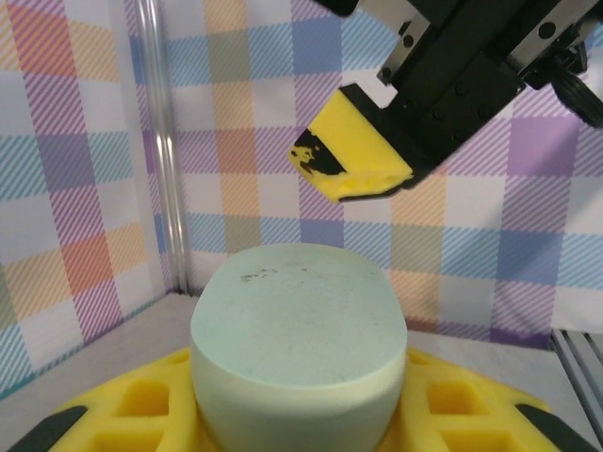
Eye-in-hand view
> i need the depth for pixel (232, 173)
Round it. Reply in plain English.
The z-distance from the camera to pixel (232, 173) is 30 inches.
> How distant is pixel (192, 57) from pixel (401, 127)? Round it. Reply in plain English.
distance from pixel (401, 127) to pixel (192, 57) is roughly 26 inches
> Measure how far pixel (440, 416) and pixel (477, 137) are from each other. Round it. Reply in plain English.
Taking depth into account, pixel (440, 416) and pixel (477, 137) are 24 inches apart.
